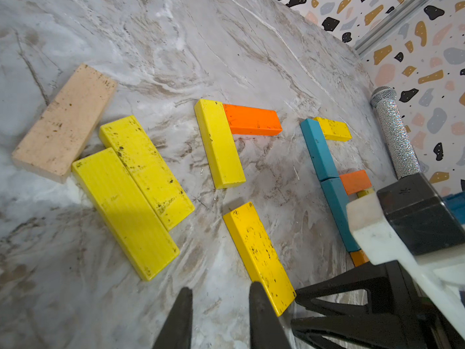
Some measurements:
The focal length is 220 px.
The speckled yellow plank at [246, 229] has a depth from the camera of 19.8 centimetres.
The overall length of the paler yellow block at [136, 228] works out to 8.9 centimetres.
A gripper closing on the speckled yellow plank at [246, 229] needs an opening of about 3.2 centimetres.
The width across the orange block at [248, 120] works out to 3.2 centimetres.
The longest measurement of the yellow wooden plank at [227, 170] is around 8.9 centimetres.
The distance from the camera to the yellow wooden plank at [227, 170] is 21.0 centimetres.
